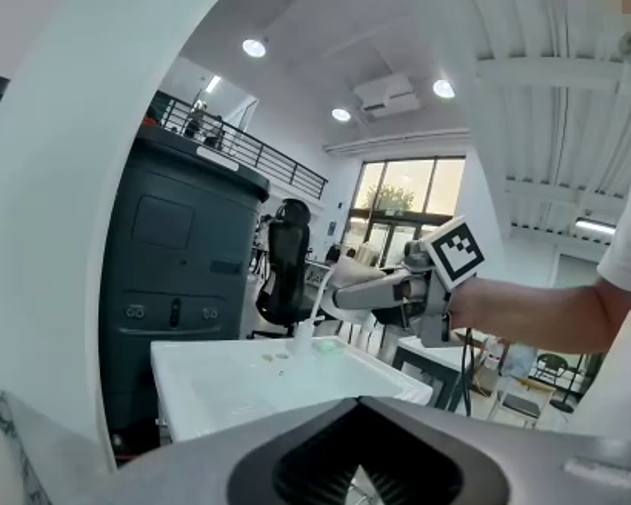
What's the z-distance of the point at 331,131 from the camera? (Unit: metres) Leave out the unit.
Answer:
7.25
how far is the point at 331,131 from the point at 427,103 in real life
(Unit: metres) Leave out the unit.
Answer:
3.12
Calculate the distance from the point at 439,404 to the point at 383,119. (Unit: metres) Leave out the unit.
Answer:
7.13
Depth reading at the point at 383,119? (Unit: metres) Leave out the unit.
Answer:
6.20
